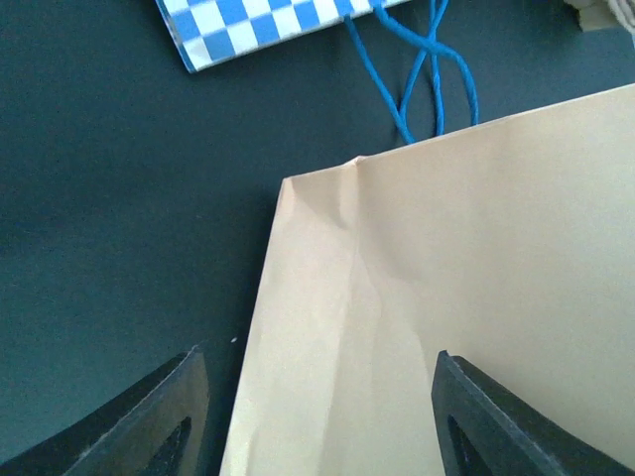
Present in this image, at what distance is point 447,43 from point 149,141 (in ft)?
0.728

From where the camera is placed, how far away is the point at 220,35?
0.573 ft

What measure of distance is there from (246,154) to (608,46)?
0.451m

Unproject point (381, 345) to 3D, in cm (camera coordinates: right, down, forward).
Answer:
(2.1, 3.6, 13.2)

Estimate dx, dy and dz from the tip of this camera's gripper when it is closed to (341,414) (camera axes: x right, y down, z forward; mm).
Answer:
(7, 29, 42)

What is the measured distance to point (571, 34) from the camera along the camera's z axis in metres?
0.376

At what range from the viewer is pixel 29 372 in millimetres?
146

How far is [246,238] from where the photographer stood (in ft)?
0.638

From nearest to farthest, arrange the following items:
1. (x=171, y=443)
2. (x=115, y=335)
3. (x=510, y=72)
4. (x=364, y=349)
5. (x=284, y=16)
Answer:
(x=171, y=443), (x=364, y=349), (x=115, y=335), (x=284, y=16), (x=510, y=72)

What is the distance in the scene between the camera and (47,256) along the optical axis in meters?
0.150

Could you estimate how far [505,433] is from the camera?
0.061 m

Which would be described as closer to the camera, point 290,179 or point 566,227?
point 566,227

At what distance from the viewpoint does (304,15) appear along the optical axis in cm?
18.8

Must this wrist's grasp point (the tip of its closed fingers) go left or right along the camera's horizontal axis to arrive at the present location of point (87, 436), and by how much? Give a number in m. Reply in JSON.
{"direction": "left", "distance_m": 0.034}

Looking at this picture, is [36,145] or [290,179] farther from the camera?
[290,179]

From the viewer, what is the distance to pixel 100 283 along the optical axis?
0.524ft

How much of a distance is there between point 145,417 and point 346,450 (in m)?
0.086

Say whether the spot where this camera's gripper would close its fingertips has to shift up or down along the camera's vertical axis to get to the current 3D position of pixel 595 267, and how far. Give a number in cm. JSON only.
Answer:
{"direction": "up", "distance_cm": 2.7}

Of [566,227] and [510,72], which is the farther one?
[510,72]

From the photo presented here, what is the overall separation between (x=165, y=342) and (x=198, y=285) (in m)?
0.029

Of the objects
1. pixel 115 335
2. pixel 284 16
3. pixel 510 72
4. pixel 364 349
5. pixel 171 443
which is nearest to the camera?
pixel 171 443

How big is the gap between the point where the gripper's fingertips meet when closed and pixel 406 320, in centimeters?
4.1

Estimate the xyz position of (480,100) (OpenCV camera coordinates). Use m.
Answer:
(0.124, -0.108, 0.298)

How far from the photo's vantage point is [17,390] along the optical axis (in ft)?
0.474

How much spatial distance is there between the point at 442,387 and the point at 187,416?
5.9cm

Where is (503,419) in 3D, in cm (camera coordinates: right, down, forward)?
(3.0, 2.9, 6.3)
